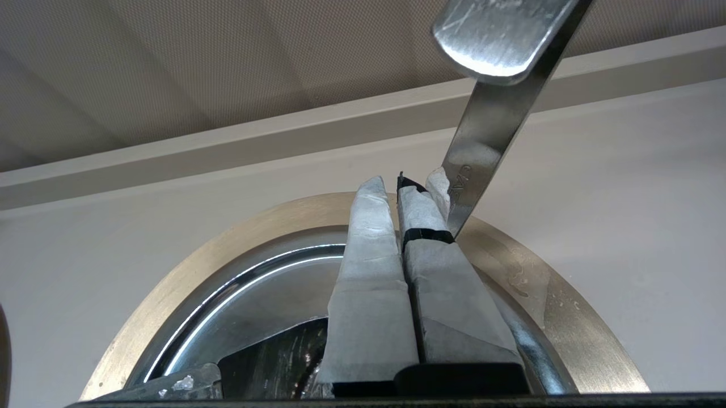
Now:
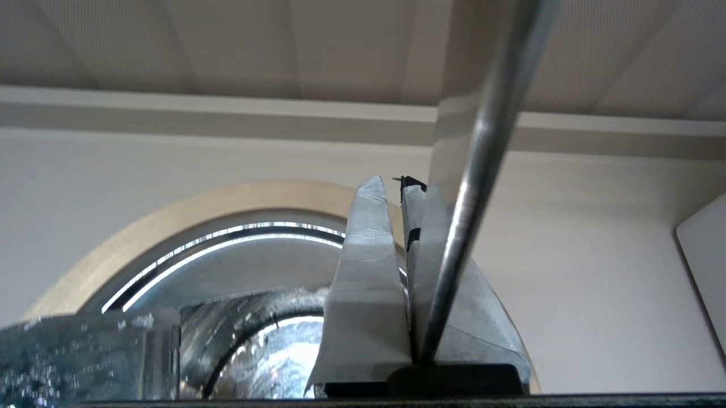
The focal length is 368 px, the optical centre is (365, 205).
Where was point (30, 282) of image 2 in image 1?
[95, 344]
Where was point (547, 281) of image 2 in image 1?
[643, 260]
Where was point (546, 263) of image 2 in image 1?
[637, 238]
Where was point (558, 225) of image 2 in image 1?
[646, 186]
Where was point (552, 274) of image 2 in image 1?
[648, 250]
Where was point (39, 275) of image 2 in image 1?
[101, 336]
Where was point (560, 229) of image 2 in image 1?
[648, 190]
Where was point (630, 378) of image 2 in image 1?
out of view
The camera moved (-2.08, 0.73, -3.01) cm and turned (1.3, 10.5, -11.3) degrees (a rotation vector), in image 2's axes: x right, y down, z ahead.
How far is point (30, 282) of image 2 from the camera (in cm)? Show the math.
Match in image 1: (95, 344)
Lens distortion: small
Without the rotation = (95, 344) rotated by (-1.3, -10.5, 11.3) degrees = (-59, 306)
Shift in x = -59 − 30 = -89 px
Pixels from centre = -59 − 365 = -424 px
Depth = (focal length × move right − pixels from centre × move ahead) / shift = (368 × (-2.08) − (-424) × (-3.01)) / (-89) = (-765.44 − 1276.24) / (-89) = -2041.68 / (-89) = 22.9 cm
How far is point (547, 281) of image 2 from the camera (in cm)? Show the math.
Match in image 1: (643, 260)
Lens distortion: small
Without the rotation = (643, 260) rotated by (-1.3, -10.5, 11.3) degrees = (536, 304)
Shift in y = 304 − 281 = 23 px
Pixels from centre = 304 − 205 = 99 px
Depth = (focal length × move down − pixels from centre × move ahead) / shift = (368 × 0.73 − 99 × (-3.01)) / 23 = (268.64 − (-297.99)) / 23 = 566.63 / 23 = 24.6 cm
